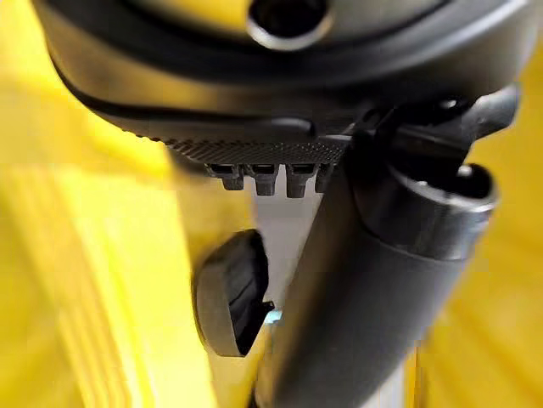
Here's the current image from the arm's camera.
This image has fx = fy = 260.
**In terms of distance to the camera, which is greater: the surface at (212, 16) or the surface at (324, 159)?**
surface at (324, 159)

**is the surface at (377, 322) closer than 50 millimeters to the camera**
No

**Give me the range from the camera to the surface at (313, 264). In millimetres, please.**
80

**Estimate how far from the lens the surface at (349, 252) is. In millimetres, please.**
71

